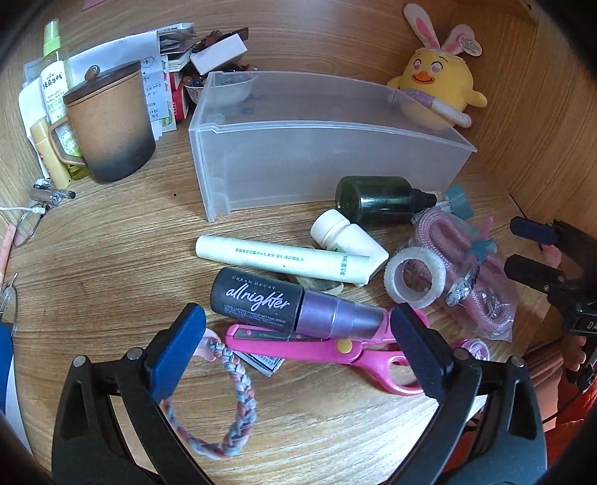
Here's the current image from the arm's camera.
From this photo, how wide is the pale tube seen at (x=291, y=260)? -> 0.6 inches
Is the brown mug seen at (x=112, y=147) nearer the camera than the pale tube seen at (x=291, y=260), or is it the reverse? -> the pale tube
